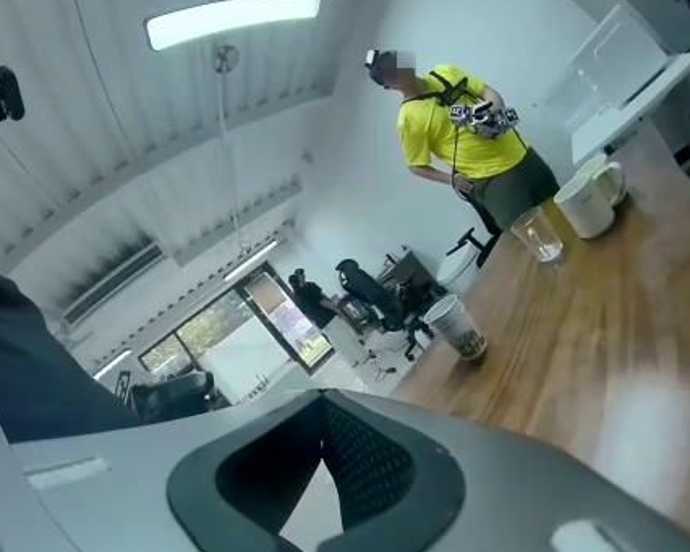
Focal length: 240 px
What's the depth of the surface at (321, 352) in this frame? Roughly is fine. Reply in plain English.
Somewhere near 17 ft.
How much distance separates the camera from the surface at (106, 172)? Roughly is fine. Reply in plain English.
That's 4 ft.
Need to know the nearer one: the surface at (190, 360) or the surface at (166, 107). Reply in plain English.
The surface at (166, 107) is closer to the camera.
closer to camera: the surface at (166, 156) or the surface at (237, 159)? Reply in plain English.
The surface at (166, 156) is nearer.
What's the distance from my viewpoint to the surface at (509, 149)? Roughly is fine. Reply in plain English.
Its depth is about 3 ft.
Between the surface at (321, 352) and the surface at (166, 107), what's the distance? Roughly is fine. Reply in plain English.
16 ft
